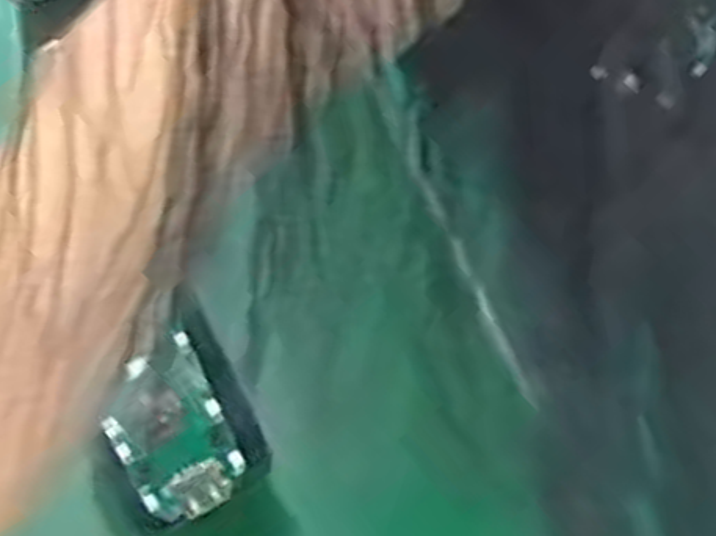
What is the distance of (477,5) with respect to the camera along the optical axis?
1.132 ft

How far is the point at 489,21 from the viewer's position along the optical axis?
1.148 ft

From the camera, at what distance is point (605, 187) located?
0.388 m

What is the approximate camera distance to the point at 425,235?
16.37 inches

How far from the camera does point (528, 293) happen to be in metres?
0.390
